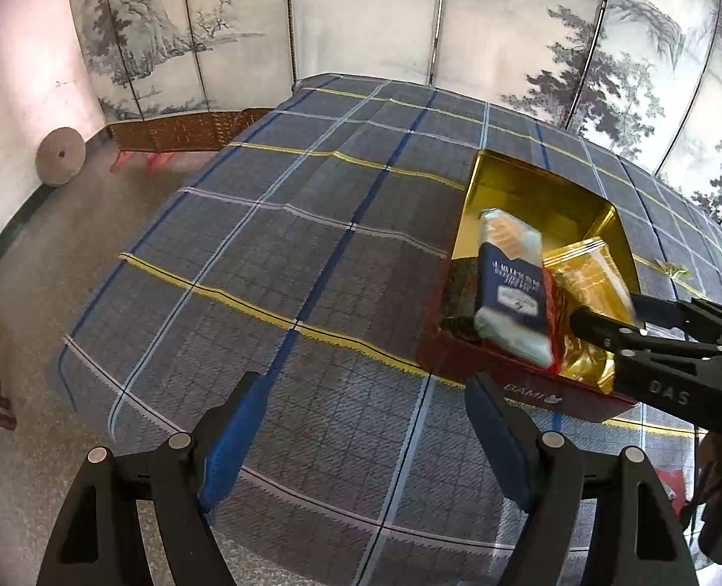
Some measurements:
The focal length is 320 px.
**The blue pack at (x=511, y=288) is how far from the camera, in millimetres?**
roughly 171mm

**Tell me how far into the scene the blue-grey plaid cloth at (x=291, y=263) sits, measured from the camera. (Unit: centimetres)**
roughly 25.9cm

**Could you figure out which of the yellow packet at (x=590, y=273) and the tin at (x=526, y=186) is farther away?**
the tin

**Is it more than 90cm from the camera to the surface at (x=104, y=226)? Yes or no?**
yes

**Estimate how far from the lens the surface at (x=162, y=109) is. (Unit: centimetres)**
roughly 118.3cm

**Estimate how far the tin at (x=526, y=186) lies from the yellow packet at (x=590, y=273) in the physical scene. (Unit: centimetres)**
roughly 16.6cm

